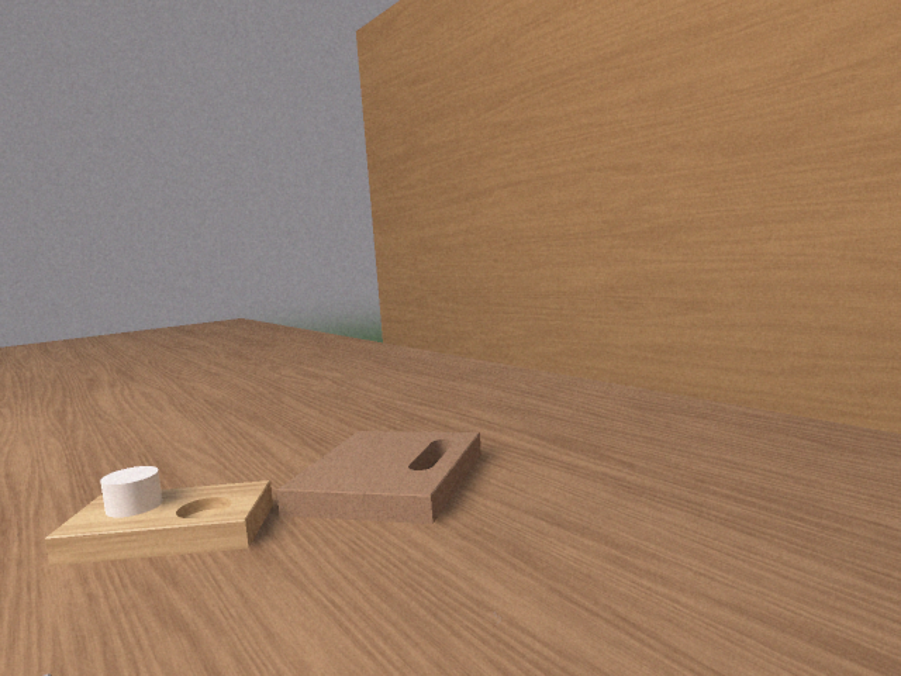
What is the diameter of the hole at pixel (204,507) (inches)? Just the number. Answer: 0.8
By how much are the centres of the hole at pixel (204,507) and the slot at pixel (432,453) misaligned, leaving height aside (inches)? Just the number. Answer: 3.9
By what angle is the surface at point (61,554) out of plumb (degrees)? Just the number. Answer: 0
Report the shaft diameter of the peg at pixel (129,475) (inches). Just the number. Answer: 0.8
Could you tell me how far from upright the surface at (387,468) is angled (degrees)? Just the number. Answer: 90
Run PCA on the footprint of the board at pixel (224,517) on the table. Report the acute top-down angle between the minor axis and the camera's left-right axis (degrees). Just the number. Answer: 88
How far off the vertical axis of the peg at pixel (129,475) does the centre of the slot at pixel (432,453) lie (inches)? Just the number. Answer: 5.0
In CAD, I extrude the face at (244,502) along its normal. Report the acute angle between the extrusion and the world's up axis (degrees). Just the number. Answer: 0
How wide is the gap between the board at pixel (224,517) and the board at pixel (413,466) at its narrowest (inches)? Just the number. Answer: 0.2
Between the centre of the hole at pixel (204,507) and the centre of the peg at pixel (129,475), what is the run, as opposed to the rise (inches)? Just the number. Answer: 1.2
